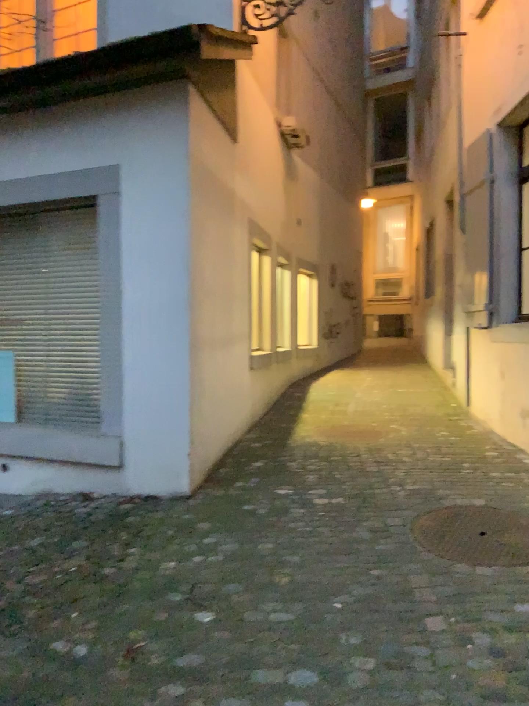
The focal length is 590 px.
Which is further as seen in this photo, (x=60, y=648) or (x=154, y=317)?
(x=154, y=317)

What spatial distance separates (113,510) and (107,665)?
5.27 ft

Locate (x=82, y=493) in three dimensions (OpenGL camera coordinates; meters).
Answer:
(-1.28, -1.05, -4.16)

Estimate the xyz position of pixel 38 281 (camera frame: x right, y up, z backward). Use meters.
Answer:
(-1.75, 0.50, -4.56)

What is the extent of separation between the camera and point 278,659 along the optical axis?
2180mm

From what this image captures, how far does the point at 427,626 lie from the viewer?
234cm

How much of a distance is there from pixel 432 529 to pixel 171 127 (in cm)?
296

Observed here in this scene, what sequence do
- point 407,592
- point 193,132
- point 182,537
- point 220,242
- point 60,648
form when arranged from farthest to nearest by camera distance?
point 220,242 > point 193,132 > point 182,537 > point 407,592 > point 60,648

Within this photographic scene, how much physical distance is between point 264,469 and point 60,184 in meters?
2.55

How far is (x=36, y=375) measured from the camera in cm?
460

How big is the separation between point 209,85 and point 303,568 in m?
3.52

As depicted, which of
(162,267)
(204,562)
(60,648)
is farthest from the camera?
(162,267)

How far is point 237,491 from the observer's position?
3932 millimetres

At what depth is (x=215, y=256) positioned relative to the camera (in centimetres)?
452

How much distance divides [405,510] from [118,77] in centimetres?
328

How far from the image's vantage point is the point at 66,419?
466cm

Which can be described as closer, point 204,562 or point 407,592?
point 407,592

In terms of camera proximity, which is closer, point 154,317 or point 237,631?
point 237,631

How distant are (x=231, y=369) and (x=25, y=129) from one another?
2349mm

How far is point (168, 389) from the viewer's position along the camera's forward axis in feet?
12.7

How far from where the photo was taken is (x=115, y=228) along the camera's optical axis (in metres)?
4.09

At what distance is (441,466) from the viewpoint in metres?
4.22

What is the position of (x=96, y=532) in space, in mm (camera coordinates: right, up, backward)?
(-970, -1086, -3408)
